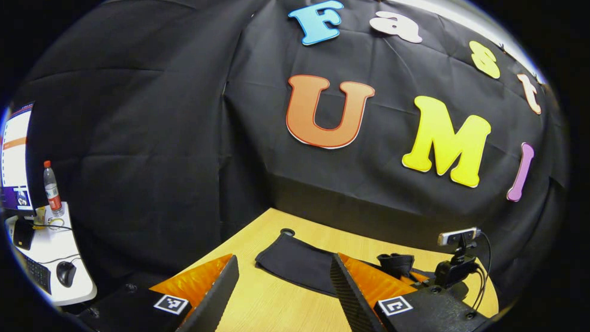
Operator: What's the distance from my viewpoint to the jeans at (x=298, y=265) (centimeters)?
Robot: 45.7cm
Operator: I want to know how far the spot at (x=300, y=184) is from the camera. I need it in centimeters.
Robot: 72.9cm
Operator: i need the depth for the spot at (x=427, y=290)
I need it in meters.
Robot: 0.060m
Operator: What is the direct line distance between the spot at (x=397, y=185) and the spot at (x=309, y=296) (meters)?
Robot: 0.493m
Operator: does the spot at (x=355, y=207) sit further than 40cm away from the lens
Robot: yep
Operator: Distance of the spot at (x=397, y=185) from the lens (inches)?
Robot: 23.6in
